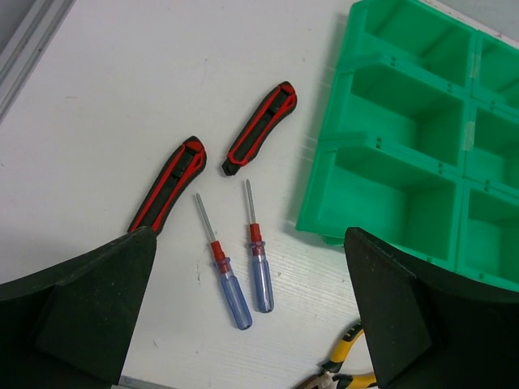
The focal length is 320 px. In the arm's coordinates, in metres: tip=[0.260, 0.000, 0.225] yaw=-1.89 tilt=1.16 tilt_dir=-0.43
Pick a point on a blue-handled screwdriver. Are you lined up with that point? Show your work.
Blue-handled screwdriver: pixel (260, 263)
Where the gripper would land if it went straight down: (206, 263)
Gap right in the picture ≈ 0.060 m
Gap up in the picture ≈ 0.000 m
Picture right, in the arm's axes = (cos(yaw), sin(yaw)) = (cos(-1.89), sin(-1.89)) = (-0.314, -0.949)
Picture up, in the arm's axes = (-sin(yaw), cos(yaw)) = (0.949, -0.314)
Move = gap right × picture right + gap up × picture up = 0.060 × (-0.314, -0.949) + 0.000 × (0.949, -0.314) = (-0.019, -0.057) m
Goal = tip + move = (0.260, 0.000) + (-0.019, -0.057) = (0.241, -0.057) m
Distance to move = √((-0.019)² + (-0.057)²) = 0.060 m
Lined up (within 0.02 m)? 0.060 ≥ 0.02, so no
